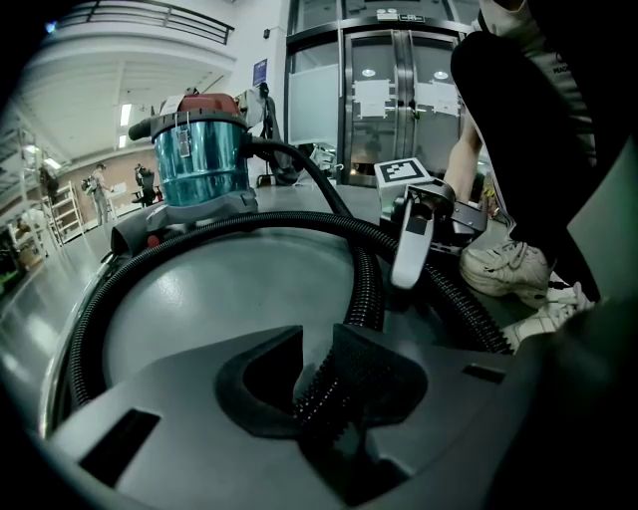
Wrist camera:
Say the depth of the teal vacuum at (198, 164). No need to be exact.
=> 30 cm
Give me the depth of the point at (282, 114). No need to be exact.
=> 184 cm
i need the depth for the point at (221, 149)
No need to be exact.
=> 33 cm
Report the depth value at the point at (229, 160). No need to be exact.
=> 37 cm
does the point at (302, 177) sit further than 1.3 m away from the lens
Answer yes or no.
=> yes
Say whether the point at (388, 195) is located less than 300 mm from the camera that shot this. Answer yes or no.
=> yes
